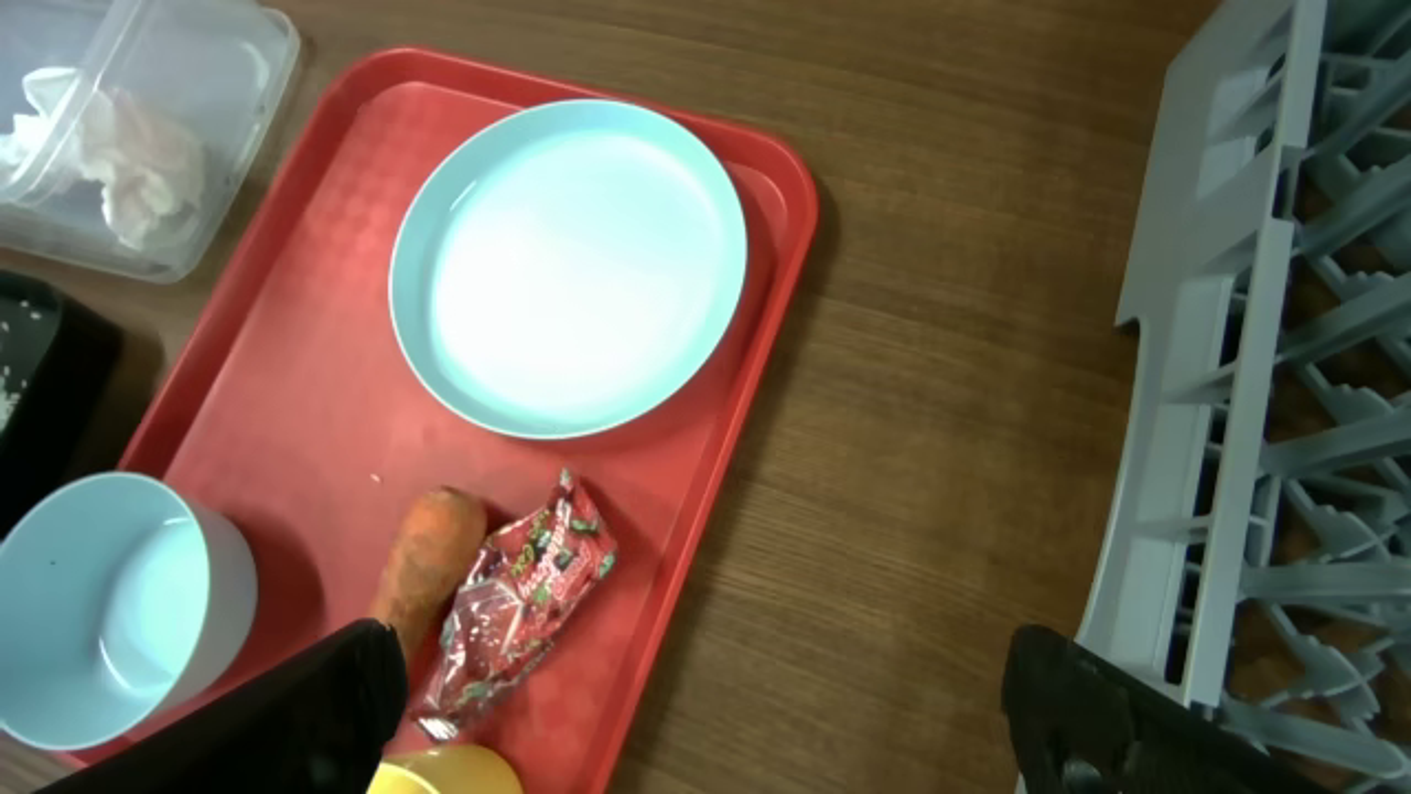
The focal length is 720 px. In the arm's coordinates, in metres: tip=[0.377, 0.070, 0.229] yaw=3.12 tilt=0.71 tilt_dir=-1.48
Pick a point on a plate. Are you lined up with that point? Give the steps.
Plate: pixel (569, 254)
Spot straight below the gripper: (752, 617)
Offset right in the image ≈ -0.094 m
Offset up in the image ≈ 0.183 m
Image right, in the arm's axes = (cos(yaw), sin(yaw)) = (cos(3.12), sin(3.12)) = (-1.000, 0.022)
Image up, in the arm's axes = (-sin(yaw), cos(yaw)) = (-0.022, -1.000)
Move = offset right · image right + offset up · image up = -0.094 · (-1.000, 0.022) + 0.183 · (-0.022, -1.000) = (0.090, -0.185) m
New position = tip + move = (0.377, 0.070) + (0.090, -0.185) = (0.467, -0.115) m
Distance to move = √(0.090² + (-0.185)²) = 0.206 m
Lined up (within 0.02 m)? 0.206 ≥ 0.02, so no
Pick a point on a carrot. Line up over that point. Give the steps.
Carrot: pixel (437, 541)
Spot straight below the gripper: (752, 617)
Offset right in the image ≈ -0.136 m
Offset up in the image ≈ 0.031 m
Image right, in the arm's axes = (cos(yaw), sin(yaw)) = (cos(3.12), sin(3.12)) = (-1.000, 0.022)
Image up, in the arm's axes = (-sin(yaw), cos(yaw)) = (-0.022, -1.000)
Move = offset right · image right + offset up · image up = -0.136 · (-1.000, 0.022) + 0.031 · (-0.022, -1.000) = (0.135, -0.034) m
New position = tip + move = (0.377, 0.070) + (0.135, -0.034) = (0.512, 0.036) m
Distance to move = √(0.135² + (-0.034)²) = 0.139 m
Lined up before the move (within 0.02 m)? 0.139 ≥ 0.02, so no
